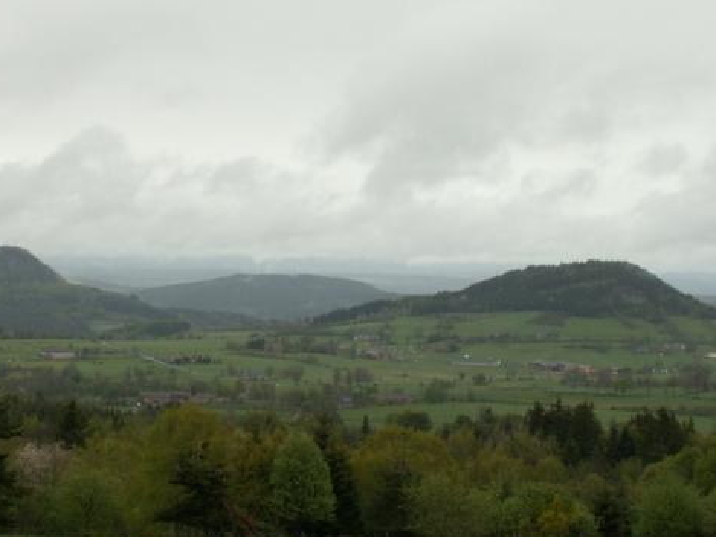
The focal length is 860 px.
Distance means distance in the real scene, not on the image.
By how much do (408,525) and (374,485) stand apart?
164 inches

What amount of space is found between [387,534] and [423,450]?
13022mm

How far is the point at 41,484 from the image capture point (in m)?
65.5

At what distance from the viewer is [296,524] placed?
57295 mm

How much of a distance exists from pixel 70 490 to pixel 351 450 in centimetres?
3157

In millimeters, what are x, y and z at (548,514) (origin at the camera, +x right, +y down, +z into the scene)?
(13198, 17063, 58786)

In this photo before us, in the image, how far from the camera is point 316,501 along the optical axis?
2221 inches

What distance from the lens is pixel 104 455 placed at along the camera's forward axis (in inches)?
2849

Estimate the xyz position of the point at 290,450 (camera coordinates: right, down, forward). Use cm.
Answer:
(-461, 1256, 5888)

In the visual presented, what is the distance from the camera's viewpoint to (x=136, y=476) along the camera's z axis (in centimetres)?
6360

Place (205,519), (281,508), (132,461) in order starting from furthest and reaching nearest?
(132,461) → (281,508) → (205,519)

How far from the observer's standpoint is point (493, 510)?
6075 centimetres

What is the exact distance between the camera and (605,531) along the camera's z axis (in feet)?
204

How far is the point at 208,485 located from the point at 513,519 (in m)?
24.1

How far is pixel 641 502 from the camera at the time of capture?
2416 inches

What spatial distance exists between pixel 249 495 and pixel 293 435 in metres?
5.34

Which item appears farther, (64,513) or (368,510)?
(368,510)

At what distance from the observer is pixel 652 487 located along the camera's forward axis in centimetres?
6033

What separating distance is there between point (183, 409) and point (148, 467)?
7.32 m

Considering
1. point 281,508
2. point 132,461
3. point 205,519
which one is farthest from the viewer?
point 132,461

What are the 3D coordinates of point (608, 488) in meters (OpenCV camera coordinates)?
(18.63, 16.42, 63.20)

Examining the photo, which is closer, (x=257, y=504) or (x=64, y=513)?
(x=64, y=513)
